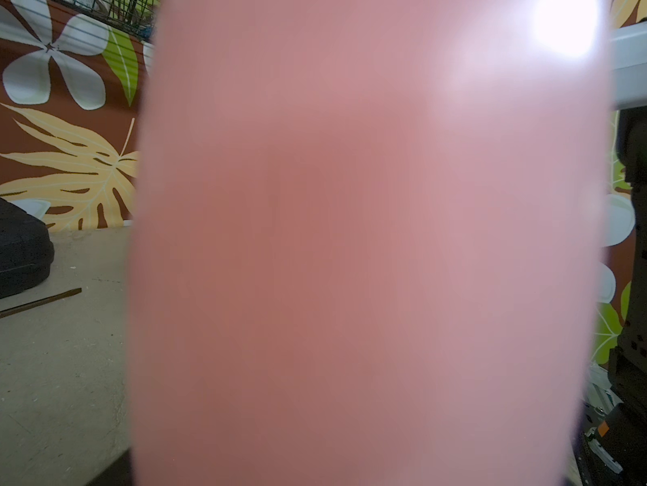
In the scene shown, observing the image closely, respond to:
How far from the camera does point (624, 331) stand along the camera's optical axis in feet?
1.012

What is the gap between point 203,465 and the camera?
6.2 centimetres

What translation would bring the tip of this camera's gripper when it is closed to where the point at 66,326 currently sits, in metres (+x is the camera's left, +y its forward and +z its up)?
(0.262, 0.186, -0.029)

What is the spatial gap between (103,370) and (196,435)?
267mm

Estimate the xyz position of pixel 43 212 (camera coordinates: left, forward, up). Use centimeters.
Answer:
(42.4, 42.2, 4.3)

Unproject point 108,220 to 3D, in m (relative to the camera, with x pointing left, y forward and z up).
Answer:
(0.383, 0.495, 0.038)

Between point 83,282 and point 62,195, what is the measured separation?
18.3 cm

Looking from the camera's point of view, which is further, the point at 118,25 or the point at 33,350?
the point at 118,25

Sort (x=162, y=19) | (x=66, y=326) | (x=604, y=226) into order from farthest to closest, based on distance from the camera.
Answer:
(x=604, y=226)
(x=66, y=326)
(x=162, y=19)

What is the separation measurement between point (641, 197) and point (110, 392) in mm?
529

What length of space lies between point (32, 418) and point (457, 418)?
299mm

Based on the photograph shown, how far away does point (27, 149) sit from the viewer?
381mm

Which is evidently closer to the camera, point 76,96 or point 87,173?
point 76,96

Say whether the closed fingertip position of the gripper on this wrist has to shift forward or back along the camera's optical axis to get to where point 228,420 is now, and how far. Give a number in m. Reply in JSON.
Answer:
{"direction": "back", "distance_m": 0.021}

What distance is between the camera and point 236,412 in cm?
8.1

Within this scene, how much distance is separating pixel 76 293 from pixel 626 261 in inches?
35.39

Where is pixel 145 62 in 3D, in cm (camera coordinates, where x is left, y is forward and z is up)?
(28.5, 44.1, 27.0)

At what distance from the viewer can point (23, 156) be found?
1.251ft

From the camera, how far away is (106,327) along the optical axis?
0.295 meters

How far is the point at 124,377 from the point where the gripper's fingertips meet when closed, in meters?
0.252

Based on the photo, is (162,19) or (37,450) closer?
(162,19)

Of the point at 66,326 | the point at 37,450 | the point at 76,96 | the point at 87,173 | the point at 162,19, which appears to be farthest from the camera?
the point at 87,173

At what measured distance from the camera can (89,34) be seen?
1.242ft

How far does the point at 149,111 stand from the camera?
0.073 metres

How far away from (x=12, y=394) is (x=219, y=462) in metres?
0.268

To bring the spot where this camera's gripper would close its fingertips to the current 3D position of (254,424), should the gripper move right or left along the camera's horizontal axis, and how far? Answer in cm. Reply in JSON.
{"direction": "left", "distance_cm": 1.7}

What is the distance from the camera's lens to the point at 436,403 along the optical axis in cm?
6.2
